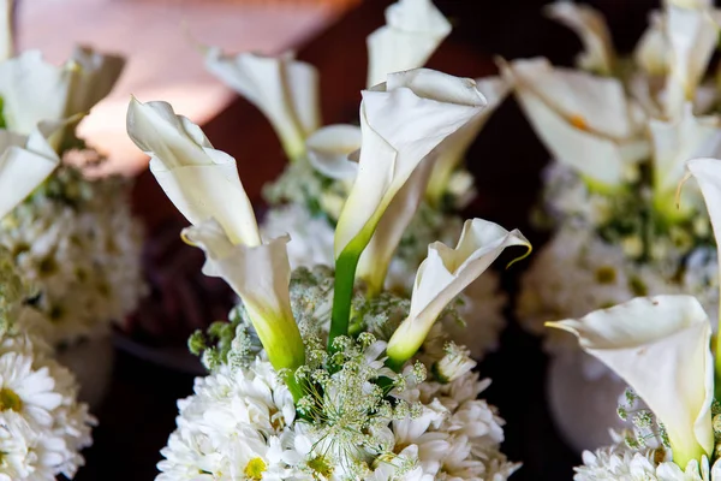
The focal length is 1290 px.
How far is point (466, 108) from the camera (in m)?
0.635
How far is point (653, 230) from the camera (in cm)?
94.7
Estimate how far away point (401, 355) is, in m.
0.691
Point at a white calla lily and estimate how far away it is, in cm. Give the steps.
Pixel: (393, 158)
Endpoints: (331, 340), (436, 73)
Span in pixels = sqrt((436 - 331)^2 + (340 - 73)^2) = 287 px
Physical span ≈ 14.7 cm
Depth = focal length * physical span / span in pixels = 1290 * 14.7 / 287 = 66.1 cm
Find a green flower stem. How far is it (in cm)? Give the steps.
Pixel: (343, 292)
Endpoints: (331, 351), (351, 243)
Span in pixels = sqrt((351 - 331)^2 + (351 - 243)^2) = 110 px
Physical span ≈ 6.0 cm
Depth = focal length * physical span / span in pixels = 1290 * 6.0 / 110 = 70.4 cm
